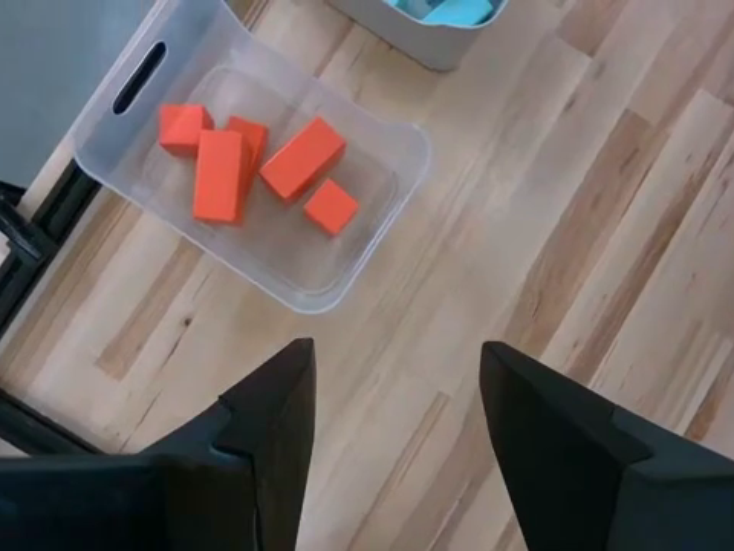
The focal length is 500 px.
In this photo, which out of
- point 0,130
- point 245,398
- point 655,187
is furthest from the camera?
point 0,130

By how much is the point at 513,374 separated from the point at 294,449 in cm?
4.0

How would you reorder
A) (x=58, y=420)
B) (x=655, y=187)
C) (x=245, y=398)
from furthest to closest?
(x=655, y=187) → (x=58, y=420) → (x=245, y=398)

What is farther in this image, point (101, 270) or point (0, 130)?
point (0, 130)

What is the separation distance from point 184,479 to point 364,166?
0.360m

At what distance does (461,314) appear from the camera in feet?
1.273

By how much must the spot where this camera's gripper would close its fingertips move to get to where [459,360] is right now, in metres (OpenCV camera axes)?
(0.062, 0.046, 0.277)

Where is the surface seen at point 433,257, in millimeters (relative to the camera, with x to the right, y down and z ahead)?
(52, -14, 389)

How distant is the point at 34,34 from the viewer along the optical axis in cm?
124.8

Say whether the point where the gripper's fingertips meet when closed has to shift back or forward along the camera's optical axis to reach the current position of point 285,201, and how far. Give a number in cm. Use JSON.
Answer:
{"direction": "forward", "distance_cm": 25.5}

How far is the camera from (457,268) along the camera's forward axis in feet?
1.279

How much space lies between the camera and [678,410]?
39.4 cm

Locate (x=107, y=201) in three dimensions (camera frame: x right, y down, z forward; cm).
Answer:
(-19.8, -5.7, 37.7)

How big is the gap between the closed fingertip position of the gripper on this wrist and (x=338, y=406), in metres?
0.283

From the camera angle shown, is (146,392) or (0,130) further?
(0,130)

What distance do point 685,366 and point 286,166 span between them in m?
0.352

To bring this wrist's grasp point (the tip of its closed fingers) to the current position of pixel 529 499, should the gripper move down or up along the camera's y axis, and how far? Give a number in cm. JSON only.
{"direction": "down", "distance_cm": 1.8}

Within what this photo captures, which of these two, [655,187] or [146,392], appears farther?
[655,187]

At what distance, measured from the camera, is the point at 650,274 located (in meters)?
0.399

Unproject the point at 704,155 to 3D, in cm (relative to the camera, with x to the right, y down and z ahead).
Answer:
(27.9, -9.9, 40.7)

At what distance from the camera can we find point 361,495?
0.377 meters

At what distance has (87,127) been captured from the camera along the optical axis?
0.337 metres

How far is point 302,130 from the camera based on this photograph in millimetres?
356

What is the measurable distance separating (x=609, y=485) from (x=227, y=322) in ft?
1.134

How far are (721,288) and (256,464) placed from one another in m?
0.454

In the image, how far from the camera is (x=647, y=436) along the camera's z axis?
0.213 feet
